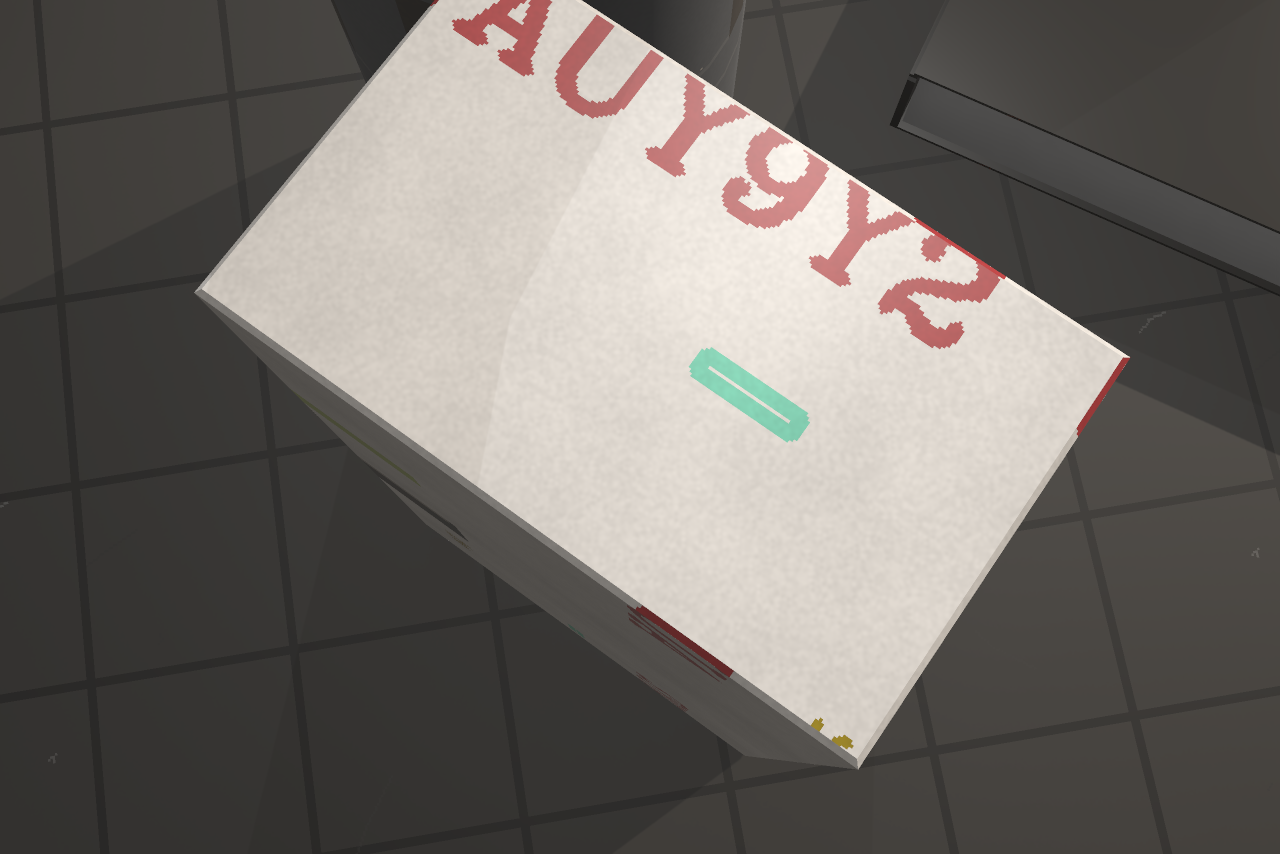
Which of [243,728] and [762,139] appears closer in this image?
[762,139]

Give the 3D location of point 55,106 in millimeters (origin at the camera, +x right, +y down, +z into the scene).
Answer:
(-149, -82, 355)

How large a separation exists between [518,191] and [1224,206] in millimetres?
214

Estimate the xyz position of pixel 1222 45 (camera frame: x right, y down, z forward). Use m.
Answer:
(0.136, -0.089, 0.326)

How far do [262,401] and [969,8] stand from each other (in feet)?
0.633

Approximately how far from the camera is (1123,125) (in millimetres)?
321

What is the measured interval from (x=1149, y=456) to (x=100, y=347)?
25.6cm

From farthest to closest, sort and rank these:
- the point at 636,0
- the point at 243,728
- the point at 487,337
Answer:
the point at 243,728
the point at 636,0
the point at 487,337

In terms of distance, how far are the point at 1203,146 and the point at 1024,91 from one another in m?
0.043

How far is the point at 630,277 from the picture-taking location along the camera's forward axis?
0.160m

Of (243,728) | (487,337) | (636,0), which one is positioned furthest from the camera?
(243,728)

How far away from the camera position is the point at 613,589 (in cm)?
15.3

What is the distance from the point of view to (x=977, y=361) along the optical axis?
0.518 ft

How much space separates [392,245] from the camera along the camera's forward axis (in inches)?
6.34

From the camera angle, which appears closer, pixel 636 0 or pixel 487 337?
pixel 487 337

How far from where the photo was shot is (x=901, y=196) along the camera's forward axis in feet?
1.144

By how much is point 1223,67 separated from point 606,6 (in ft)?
0.618

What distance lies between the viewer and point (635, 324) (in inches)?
6.25

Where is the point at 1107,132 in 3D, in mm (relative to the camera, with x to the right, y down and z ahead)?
(108, -68, 321)

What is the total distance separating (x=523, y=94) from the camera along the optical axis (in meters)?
0.165

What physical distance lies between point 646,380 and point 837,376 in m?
0.022

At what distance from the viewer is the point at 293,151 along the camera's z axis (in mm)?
352
